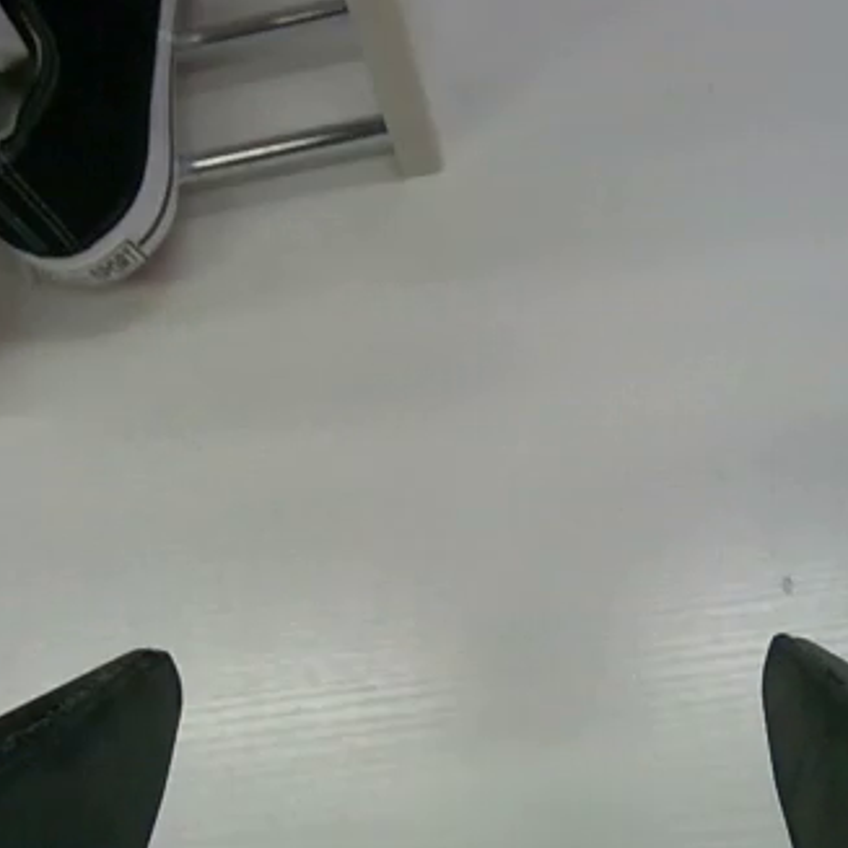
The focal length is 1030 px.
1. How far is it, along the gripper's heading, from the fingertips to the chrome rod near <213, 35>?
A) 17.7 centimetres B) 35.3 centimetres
B
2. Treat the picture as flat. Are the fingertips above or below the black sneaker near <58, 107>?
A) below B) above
A
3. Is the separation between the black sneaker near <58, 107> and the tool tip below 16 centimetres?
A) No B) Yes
A
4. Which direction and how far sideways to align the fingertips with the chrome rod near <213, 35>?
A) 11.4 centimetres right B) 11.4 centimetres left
B
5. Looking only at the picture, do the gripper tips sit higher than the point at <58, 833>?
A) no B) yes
B
